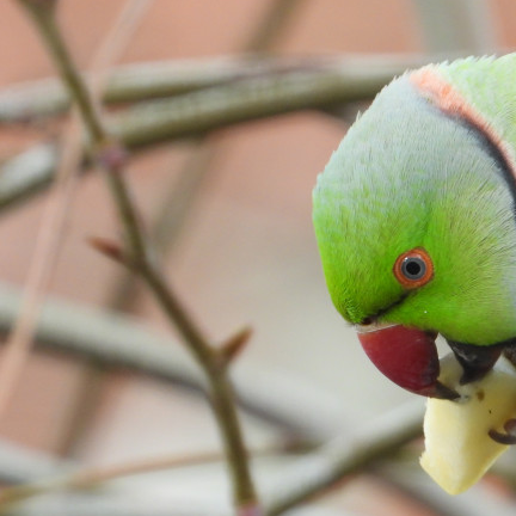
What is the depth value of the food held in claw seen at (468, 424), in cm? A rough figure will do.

22 centimetres

